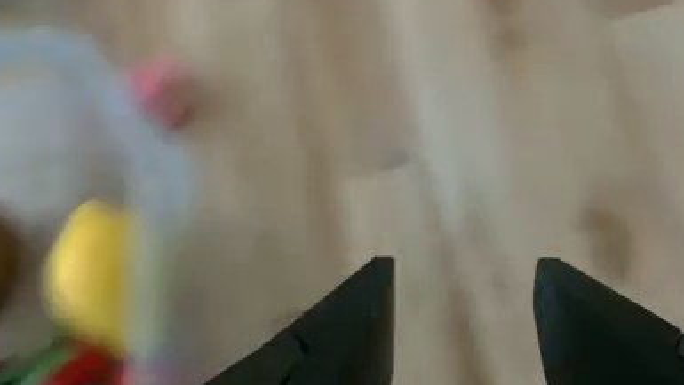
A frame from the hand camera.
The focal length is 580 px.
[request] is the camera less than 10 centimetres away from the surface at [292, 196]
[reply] No.
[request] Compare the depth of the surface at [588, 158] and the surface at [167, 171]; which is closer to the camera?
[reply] The surface at [588, 158].
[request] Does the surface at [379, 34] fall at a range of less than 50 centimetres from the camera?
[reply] Yes.
